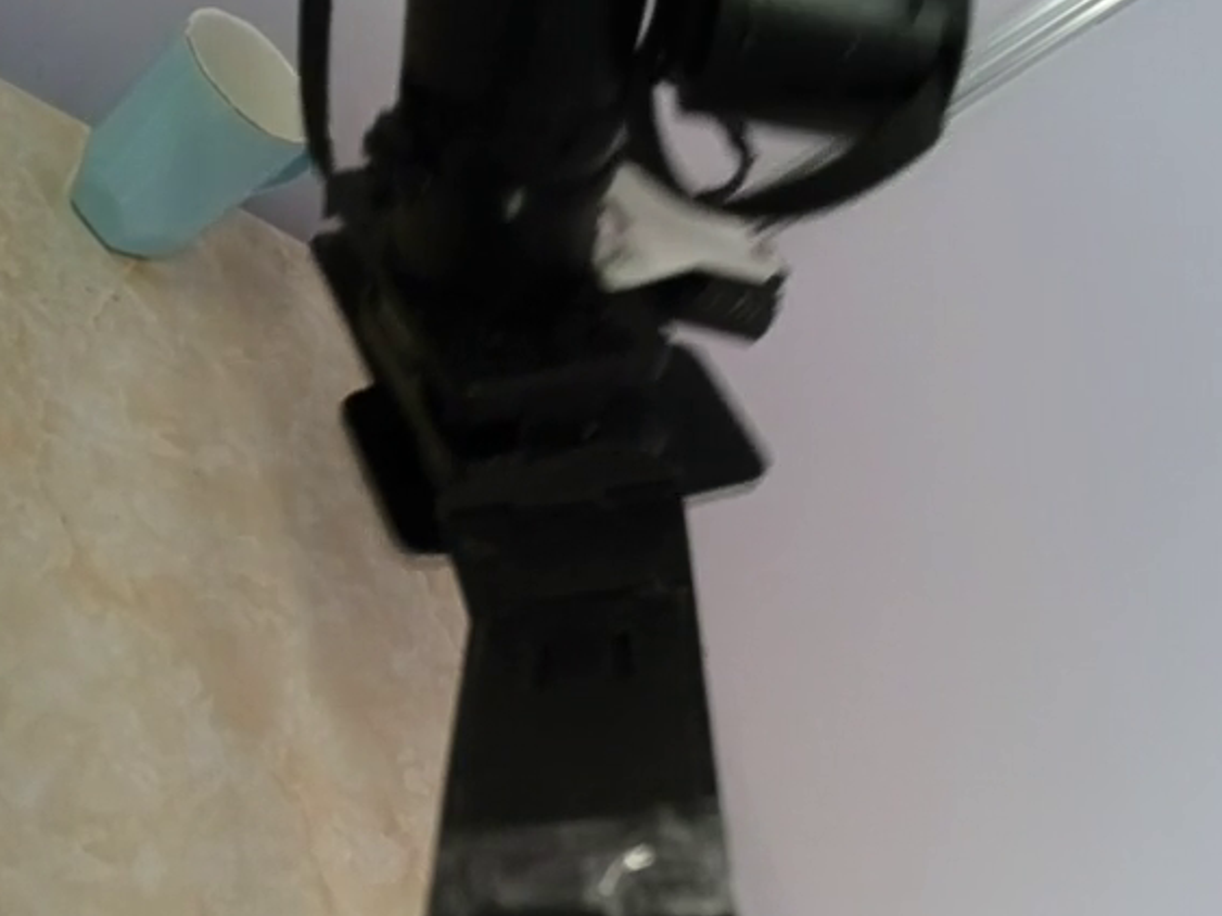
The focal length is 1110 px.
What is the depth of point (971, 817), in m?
0.647
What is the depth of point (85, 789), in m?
0.364
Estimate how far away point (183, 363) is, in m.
0.526
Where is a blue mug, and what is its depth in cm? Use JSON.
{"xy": [207, 133], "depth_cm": 46.6}
